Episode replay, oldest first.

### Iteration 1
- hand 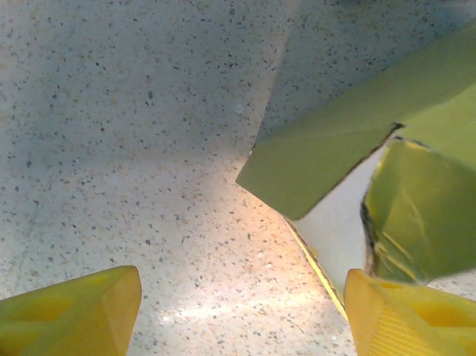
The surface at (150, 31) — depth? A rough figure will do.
approximately 204 mm

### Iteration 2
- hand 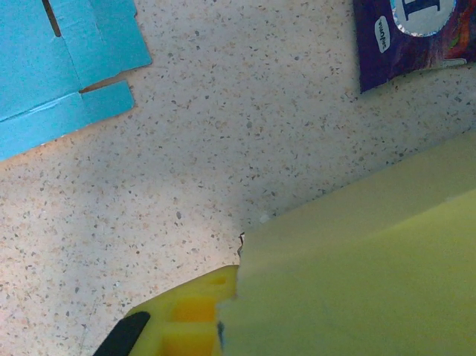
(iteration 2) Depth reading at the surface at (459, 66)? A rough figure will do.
approximately 212 mm
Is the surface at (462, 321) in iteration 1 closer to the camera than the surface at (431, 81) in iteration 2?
yes
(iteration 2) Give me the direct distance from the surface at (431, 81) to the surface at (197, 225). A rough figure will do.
approximately 203 mm
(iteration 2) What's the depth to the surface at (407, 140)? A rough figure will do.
approximately 210 mm
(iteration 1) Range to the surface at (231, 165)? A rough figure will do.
approximately 213 mm
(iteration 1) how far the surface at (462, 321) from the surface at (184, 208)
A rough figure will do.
approximately 171 mm
